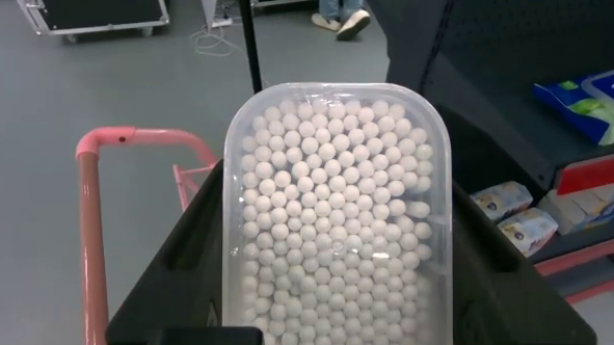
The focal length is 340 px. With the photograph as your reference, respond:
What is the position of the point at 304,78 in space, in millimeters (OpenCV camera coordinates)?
(-16, -563, 2067)

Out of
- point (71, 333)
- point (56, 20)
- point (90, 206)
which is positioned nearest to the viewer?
point (90, 206)

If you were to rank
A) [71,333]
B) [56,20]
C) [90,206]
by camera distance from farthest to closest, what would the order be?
[56,20], [71,333], [90,206]

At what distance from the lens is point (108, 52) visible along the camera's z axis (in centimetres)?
215.5

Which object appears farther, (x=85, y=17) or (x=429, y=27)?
(x=85, y=17)

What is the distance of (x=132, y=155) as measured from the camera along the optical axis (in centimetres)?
163.0

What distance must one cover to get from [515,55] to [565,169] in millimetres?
278

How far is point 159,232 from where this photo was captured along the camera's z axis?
1.407m

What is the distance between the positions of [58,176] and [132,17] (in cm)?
117.1

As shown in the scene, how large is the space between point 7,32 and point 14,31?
3.5 cm

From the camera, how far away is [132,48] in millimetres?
2205

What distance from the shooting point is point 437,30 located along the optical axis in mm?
608

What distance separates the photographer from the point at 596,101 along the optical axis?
48.0 cm

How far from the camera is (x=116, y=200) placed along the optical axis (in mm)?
1488

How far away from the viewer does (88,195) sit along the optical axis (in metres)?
0.484

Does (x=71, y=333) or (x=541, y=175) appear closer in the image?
(x=541, y=175)

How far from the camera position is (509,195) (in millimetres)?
837

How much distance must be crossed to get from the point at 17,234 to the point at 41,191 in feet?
0.698

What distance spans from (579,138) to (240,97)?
1697 mm

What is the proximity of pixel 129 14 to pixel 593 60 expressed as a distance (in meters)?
2.369

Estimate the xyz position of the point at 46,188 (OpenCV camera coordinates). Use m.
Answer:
(-1.180, 0.073, 1.514)

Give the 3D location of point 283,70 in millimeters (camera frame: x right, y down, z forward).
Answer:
(-150, -627, 2113)

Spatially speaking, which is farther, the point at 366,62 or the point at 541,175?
the point at 366,62
